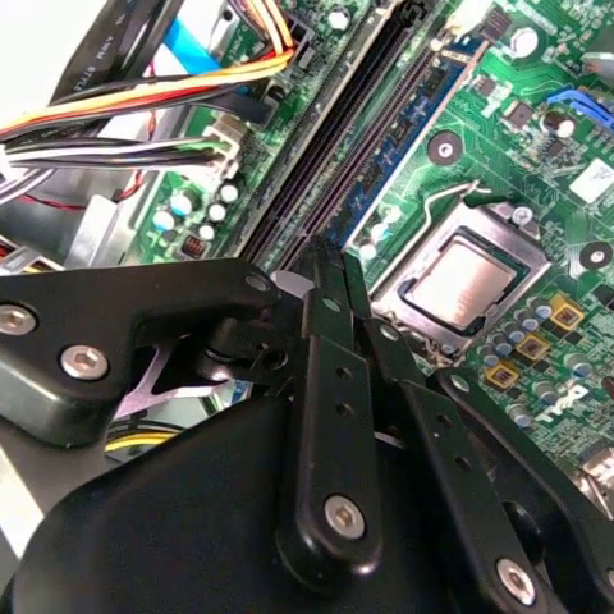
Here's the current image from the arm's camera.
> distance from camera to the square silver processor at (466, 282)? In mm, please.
196mm
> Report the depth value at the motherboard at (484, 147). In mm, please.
175mm
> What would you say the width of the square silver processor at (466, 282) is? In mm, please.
33mm
